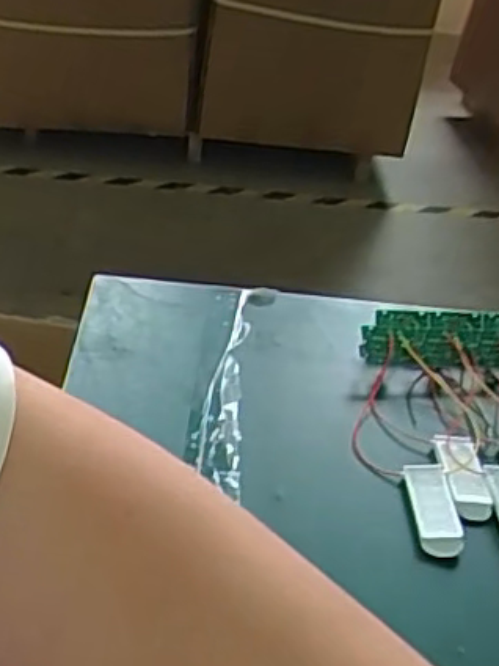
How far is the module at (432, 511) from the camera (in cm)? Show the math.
Opposite edges: (423, 465), (447, 558)
True size ≈ 4.9 cm
Size in pixels = √((447 - 423)² + (558 - 465)²) = 96 px
Focal length ≈ 890 px
Depth = focal length · true size / size in pixels = 890 · 4.9 / 96 = 45.4 cm
